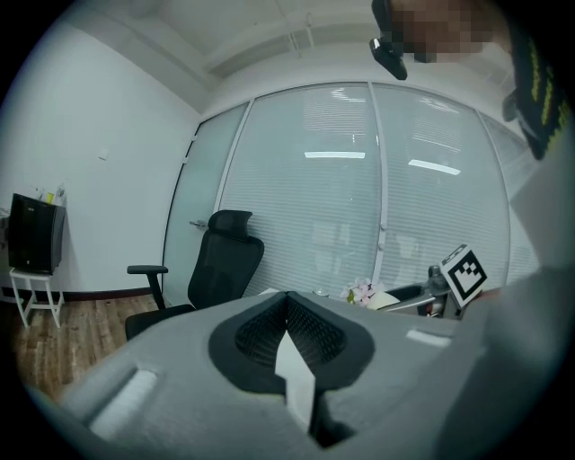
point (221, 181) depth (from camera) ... 39.1 inches
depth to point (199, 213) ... 42.5 inches
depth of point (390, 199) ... 23.5 inches
